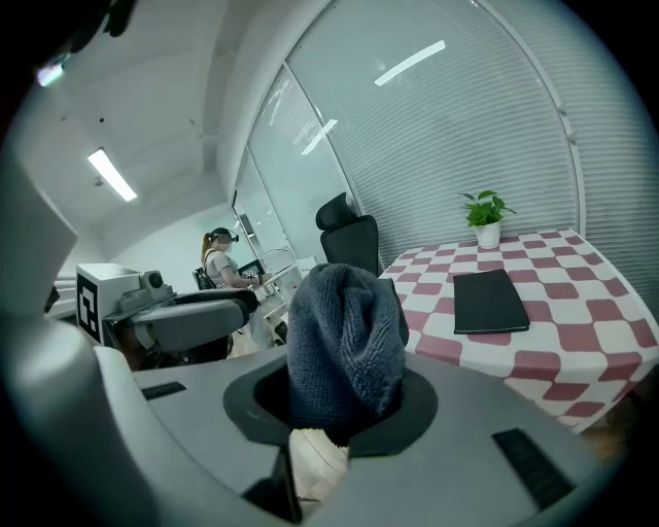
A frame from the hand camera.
The real-world distance between the distant person at x=217, y=264 and the bunched cloth at x=344, y=340 is approximately 133.6 cm.
The bunched cloth at x=344, y=340 has a depth from the camera of 6.4 cm.
Weighing the point at x=391, y=199 against the point at x=337, y=183 for camera distance, the nearer is the point at x=391, y=199.
The camera is separated from the distant person at x=217, y=264 by 105.6 cm.
Going straight from the point at x=327, y=166 to the point at x=391, y=199 covers 47.5 cm.
The Euclidean distance from the point at x=415, y=265 to the point at x=442, y=195 measures 35.3 cm.
The point at x=341, y=272 sits 8.8 cm from the camera.
Looking through the camera, the point at x=442, y=195 is about 58.5 cm away.
